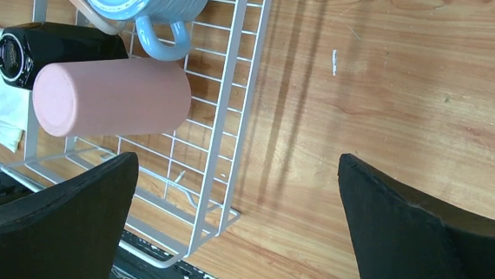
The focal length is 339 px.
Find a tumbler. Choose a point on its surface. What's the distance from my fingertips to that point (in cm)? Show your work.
Where the fingertips would meet: at (236, 163), depth: about 14.9 cm
Tumbler: at (110, 99), depth: about 28.9 cm
Forward = object depth - fingertip depth = 28.9 - 14.9 = 14.0 cm
Right of the fingertips: about -11.4 cm
Down from the fingertips: about -3.6 cm
Total distance = sqrt(forward^2 + right^2 + down^2) = sqrt(14.0^2 + (-11.4)^2 + (-3.6)^2) = 18.4 cm
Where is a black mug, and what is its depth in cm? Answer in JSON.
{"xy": [54, 51], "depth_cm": 32.4}
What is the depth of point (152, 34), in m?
0.299
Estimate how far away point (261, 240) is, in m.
0.399
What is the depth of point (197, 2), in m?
0.334
